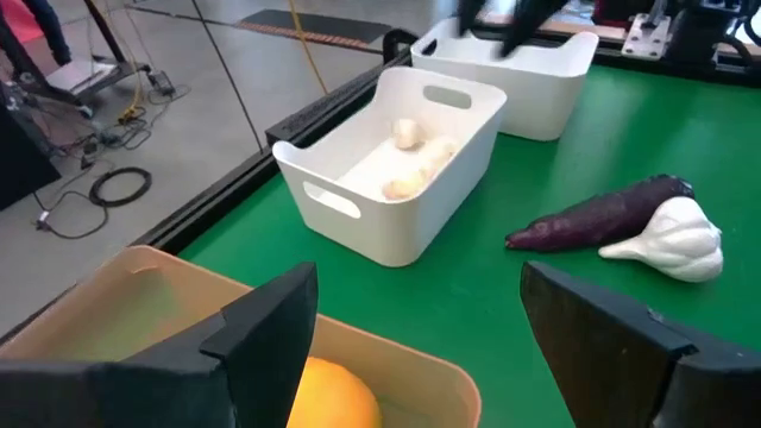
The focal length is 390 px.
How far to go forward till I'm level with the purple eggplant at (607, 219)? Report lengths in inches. Approx. 7.8 inches.
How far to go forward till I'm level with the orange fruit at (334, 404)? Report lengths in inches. Approx. 2.3 inches.
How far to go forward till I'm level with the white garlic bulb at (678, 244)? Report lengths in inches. Approx. 6.1 inches.
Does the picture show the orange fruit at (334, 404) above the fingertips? No.
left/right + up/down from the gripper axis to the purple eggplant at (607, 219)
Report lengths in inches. In the gripper's own frame, pointing the fingers straight at the purple eggplant at (607, 219) calls for a shift of 6.8 inches to the right and 2.1 inches down.
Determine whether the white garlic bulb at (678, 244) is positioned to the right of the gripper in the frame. Yes.
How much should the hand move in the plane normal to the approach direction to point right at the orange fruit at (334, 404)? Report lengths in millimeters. The in-plane displacement from the gripper axis to the orange fruit at (334, 404) amounts to 36 millimeters to the left and 105 millimeters down.
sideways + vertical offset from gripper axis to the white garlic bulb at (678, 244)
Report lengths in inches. It's 7.9 inches to the right and 2.2 inches down.
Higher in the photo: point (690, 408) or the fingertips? The fingertips are higher in the photo.
